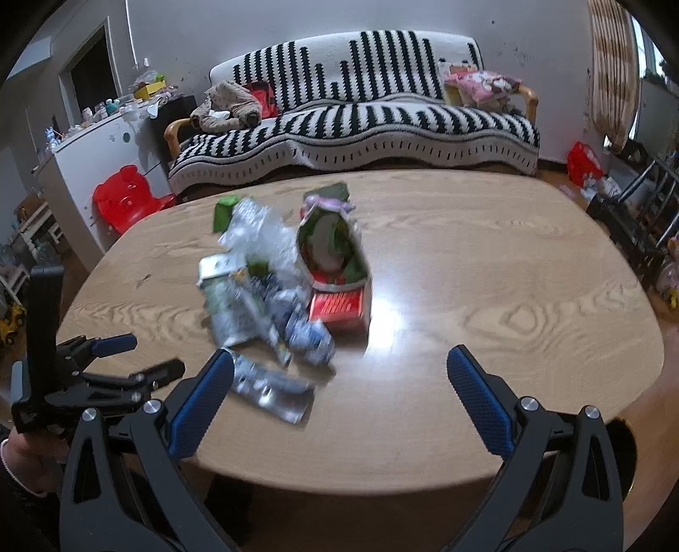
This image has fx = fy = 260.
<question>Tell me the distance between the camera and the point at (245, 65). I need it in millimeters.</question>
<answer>1053 mm</answer>
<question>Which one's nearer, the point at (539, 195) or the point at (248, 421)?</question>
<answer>The point at (248, 421)</answer>
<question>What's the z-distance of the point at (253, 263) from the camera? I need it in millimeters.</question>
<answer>276 mm</answer>
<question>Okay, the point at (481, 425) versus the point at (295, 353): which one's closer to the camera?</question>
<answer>The point at (481, 425)</answer>
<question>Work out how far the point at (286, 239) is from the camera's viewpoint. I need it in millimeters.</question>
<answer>260 mm</answer>
